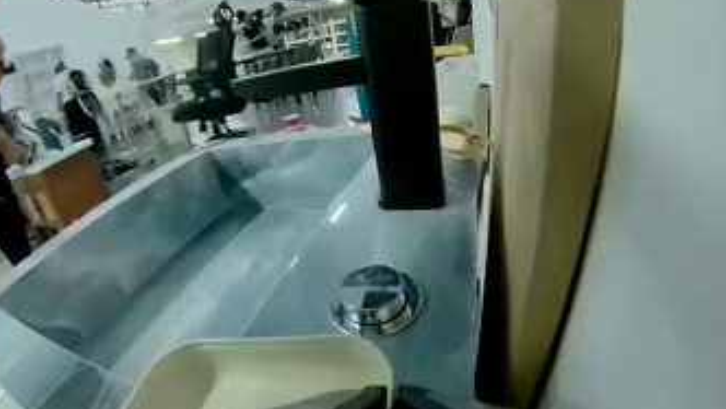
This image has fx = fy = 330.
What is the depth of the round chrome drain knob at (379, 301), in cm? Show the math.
Actual span ≈ 4.5 cm
Edges: (340, 288), (417, 314)
Span in pixels = sqrt((417 - 340)^2 + (314 - 288)^2) = 81 px
Depth = focal length * actual span / span in pixels = 330 * 4.5 / 81 = 18.3 cm
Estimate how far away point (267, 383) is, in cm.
15.7
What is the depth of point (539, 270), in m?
0.11
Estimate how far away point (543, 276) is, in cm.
11.3
